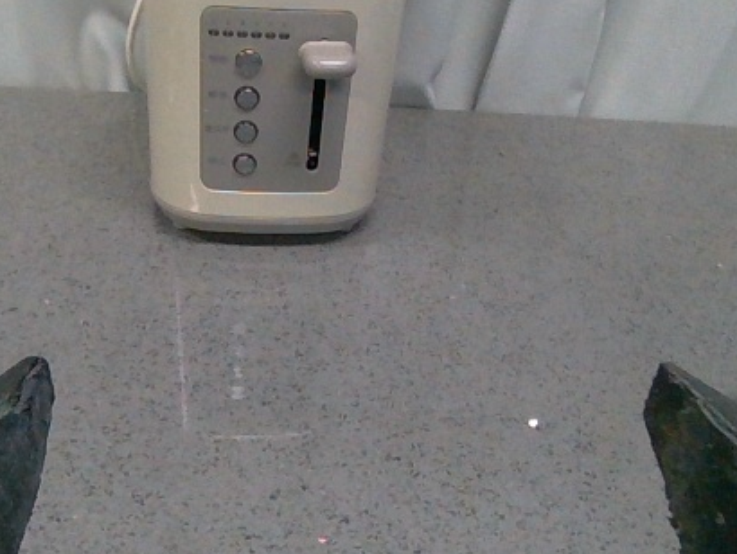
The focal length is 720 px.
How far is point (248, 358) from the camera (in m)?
0.391
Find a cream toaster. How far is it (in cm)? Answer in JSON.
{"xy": [270, 11], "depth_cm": 39.1}
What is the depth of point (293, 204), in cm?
45.9
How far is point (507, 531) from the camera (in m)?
0.307
